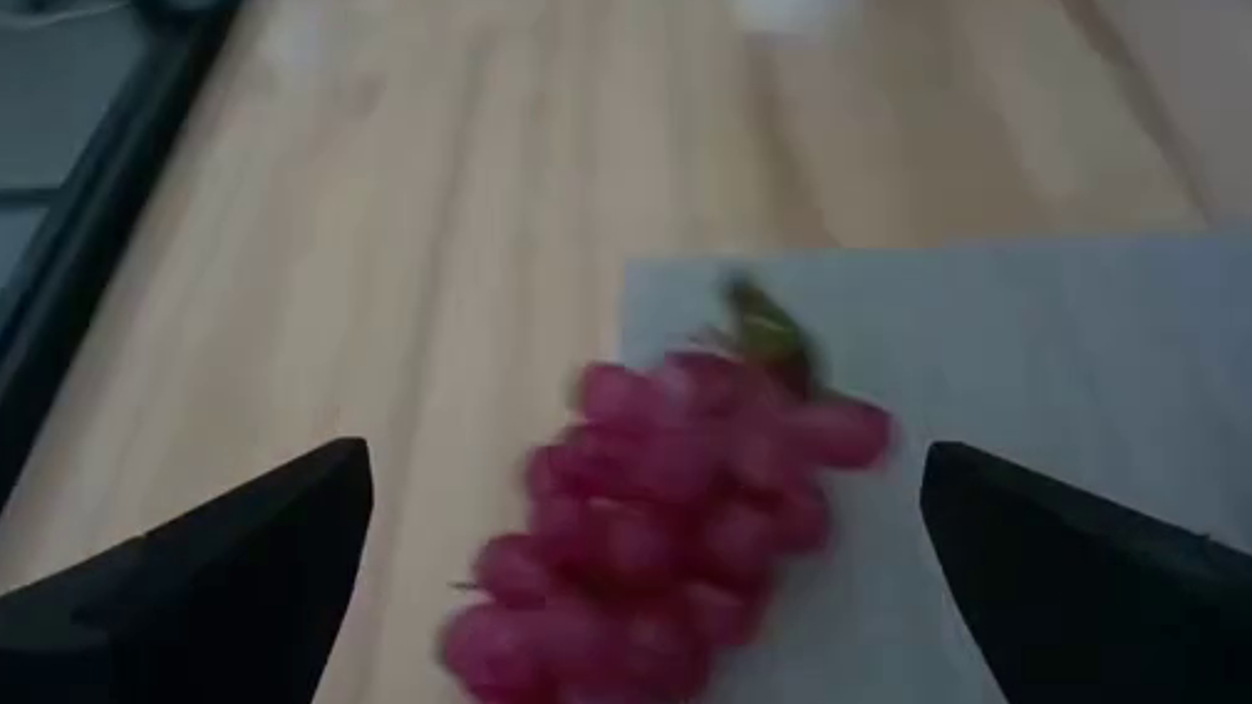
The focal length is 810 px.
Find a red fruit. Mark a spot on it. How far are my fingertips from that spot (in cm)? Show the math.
Where the fingertips would meet: at (665, 486), depth ≈ 11.0 cm
Red fruit: at (489, 648), depth ≈ 17.7 cm
Ahead = object depth − fingertip depth = 17.7 − 11.0 = 6.7 cm
Right of the fingertips ≈ -3.3 cm
Down from the fingertips ≈ 4.8 cm
Straight-line distance = √(ahead² + right² + down²) = √(6.7² + (-3.3)² + 4.8²) = 8.9 cm
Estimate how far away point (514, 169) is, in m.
0.318
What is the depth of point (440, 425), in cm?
25.2
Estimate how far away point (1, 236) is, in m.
1.765
